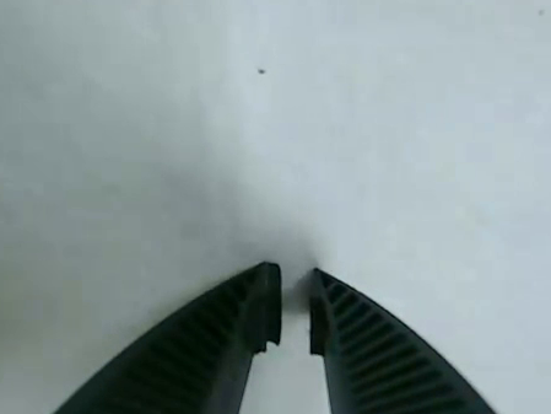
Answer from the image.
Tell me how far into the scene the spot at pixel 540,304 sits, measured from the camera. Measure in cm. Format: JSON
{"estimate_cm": 11.8}

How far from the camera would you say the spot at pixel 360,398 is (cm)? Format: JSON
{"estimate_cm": 8.7}

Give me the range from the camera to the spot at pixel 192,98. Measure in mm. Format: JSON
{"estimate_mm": 103}

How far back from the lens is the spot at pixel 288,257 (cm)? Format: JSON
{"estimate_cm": 11.3}

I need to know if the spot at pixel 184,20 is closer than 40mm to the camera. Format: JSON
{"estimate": false}

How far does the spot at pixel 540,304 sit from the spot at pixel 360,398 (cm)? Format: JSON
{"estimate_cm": 5.5}

